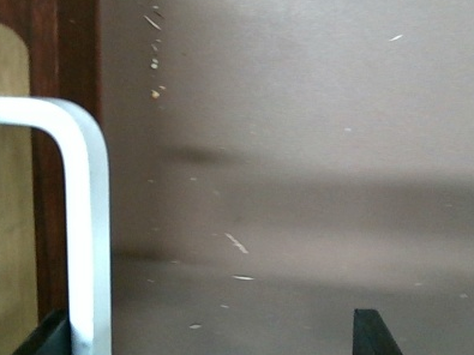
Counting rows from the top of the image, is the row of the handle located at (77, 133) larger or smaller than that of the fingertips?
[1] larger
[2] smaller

[2]

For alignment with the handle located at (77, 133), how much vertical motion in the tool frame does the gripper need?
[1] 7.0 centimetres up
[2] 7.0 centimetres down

[1]

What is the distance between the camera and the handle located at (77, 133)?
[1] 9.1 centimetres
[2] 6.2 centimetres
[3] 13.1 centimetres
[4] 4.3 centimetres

[3]

